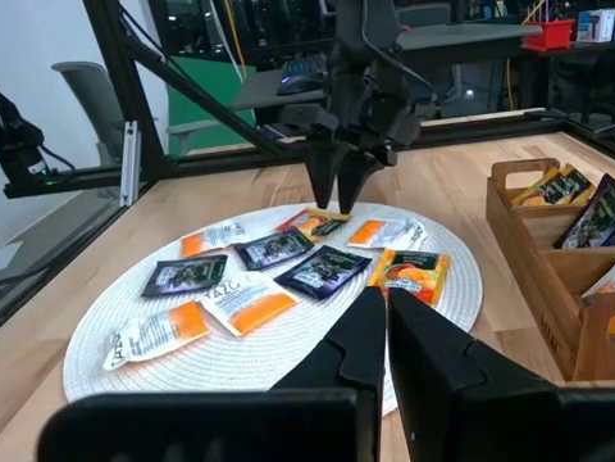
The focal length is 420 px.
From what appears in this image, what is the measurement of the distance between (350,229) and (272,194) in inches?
7.42

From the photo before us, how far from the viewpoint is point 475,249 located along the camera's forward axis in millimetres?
407

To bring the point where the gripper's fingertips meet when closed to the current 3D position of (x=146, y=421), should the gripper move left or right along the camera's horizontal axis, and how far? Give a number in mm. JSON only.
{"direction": "left", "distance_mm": 35}

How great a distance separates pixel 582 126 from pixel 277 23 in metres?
3.08

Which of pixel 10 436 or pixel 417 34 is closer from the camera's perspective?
pixel 10 436

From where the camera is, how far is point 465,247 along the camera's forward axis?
1.356 ft

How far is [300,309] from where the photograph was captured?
0.37 meters

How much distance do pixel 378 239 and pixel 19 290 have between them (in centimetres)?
39.0

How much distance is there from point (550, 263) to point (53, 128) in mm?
2892

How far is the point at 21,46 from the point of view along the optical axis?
2.40 metres

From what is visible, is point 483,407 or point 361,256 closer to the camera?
point 483,407

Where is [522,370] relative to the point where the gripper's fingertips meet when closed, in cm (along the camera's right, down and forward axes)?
(1.1, 0.2, -4.7)

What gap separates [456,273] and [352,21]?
265 millimetres

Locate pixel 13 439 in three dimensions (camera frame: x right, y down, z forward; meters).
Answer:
(-0.197, 0.141, 0.299)

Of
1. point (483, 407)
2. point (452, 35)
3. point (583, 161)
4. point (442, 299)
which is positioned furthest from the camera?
point (452, 35)

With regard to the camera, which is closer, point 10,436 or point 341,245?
point 10,436

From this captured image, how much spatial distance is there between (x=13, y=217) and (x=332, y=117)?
269.1 cm

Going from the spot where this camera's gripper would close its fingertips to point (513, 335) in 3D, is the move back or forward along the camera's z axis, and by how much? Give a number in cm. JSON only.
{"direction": "forward", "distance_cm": 18.8}

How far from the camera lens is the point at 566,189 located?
0.38 meters

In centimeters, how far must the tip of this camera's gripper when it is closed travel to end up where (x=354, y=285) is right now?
28.2

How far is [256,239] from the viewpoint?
0.50 metres

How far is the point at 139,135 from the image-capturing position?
0.73 meters

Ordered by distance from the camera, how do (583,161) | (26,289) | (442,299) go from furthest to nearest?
(583,161), (26,289), (442,299)

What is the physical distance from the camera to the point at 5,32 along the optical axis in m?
2.33

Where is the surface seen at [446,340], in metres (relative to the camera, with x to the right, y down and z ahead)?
(0.025, 0.019, 0.071)

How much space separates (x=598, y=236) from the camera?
30.7 cm

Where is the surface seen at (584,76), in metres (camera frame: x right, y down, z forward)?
(2.292, -1.281, 3.195)
